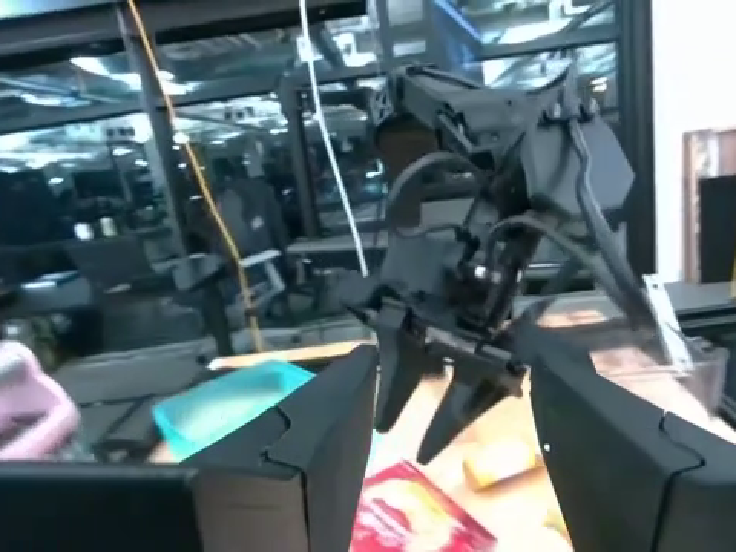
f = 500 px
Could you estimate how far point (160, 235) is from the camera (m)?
3.62 meters
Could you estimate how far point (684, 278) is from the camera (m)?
3.26 meters
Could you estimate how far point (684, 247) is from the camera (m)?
3.23 meters
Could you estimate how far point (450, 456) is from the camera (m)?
0.56 meters
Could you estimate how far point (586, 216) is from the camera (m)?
0.26 meters
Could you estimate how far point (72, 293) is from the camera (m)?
2.38 meters
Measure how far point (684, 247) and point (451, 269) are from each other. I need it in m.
3.63 meters
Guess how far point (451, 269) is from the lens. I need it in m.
0.29 meters
